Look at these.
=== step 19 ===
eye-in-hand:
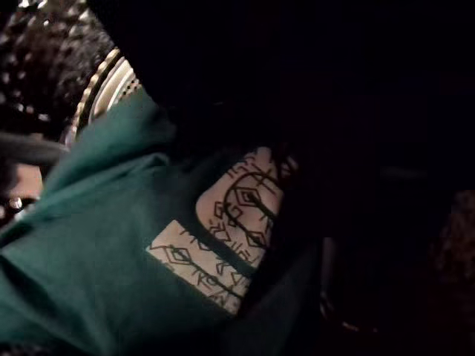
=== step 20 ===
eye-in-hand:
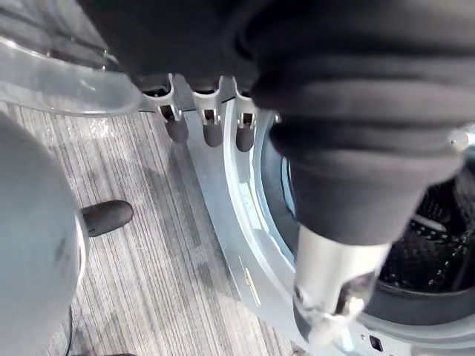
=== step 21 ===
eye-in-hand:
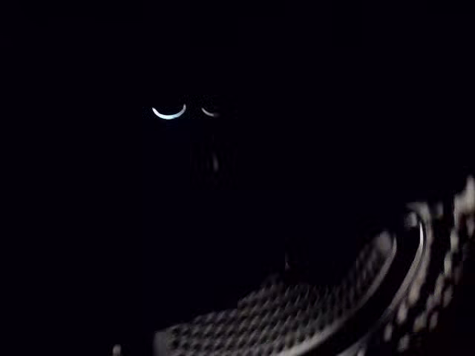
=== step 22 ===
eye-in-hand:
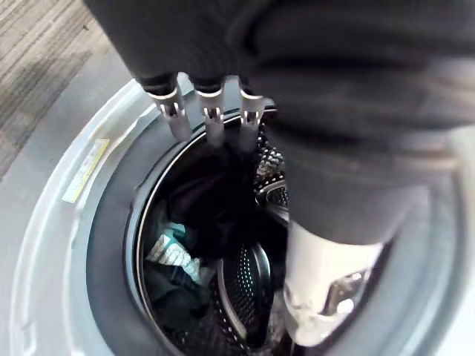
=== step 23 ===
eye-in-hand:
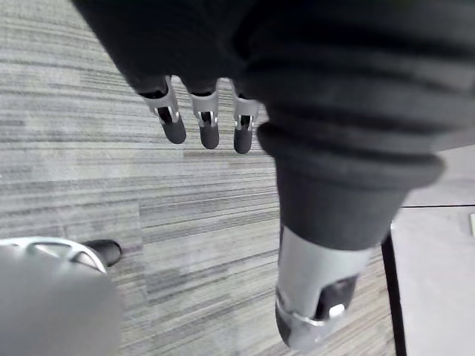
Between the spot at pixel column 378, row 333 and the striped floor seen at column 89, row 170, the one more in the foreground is the striped floor seen at column 89, row 170.
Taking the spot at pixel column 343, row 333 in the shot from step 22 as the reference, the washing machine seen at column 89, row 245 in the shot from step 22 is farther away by 3.0in.
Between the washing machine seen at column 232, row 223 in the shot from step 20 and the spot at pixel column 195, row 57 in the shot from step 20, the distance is 17.8in.
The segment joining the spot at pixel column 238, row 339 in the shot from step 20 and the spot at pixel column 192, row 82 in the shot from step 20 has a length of 28.6in.
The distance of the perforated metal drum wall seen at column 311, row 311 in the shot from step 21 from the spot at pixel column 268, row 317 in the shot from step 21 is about 2.6in.
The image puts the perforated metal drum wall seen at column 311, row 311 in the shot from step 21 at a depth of 13.1in.
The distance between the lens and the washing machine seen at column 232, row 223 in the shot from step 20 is 19.6in.
